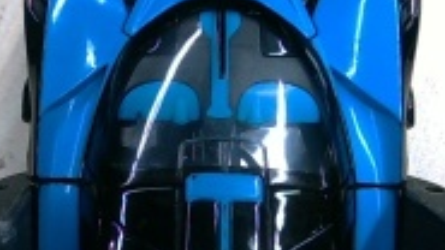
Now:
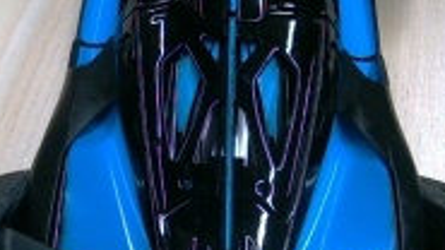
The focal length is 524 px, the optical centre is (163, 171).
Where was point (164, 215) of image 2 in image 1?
out of view
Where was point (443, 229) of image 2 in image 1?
on the gripper
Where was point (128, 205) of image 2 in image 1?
out of view
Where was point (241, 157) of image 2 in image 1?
out of view
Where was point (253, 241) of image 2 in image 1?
out of view
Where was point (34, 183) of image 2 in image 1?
on the gripper
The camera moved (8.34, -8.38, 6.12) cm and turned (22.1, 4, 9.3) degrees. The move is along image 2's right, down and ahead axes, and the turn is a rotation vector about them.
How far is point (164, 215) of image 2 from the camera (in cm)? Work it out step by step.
Same point in image 1: out of view, so can't triangulate
Estimated depth ≈ 7.6 cm
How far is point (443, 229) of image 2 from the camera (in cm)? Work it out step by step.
Same point in image 1: it moves with the camera, so can't triangulate
Estimated depth ≈ 7.7 cm
